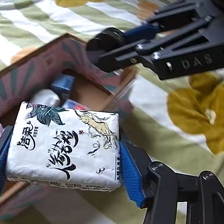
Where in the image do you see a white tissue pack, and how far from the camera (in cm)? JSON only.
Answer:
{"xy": [64, 146], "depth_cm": 9.5}

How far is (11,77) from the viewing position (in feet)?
0.914

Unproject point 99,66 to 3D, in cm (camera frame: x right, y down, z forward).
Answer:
(-1.2, -4.4, 17.4)

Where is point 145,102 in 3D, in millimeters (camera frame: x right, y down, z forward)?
(74, -19, 401)

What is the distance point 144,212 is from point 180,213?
0.067 m

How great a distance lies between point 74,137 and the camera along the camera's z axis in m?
0.099

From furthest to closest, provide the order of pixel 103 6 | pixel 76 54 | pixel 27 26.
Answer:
pixel 103 6, pixel 27 26, pixel 76 54

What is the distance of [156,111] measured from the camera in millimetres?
395

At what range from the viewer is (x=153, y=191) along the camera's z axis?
0.076 metres

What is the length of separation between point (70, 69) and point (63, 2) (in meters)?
0.395

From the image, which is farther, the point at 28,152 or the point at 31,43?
the point at 31,43

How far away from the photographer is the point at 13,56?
396 mm

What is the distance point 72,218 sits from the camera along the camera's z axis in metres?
0.259

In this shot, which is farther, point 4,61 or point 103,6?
point 103,6

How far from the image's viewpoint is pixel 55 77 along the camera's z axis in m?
0.384

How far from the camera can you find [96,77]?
0.382 meters

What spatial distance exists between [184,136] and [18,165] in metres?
0.350

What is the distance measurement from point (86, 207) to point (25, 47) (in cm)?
41.1
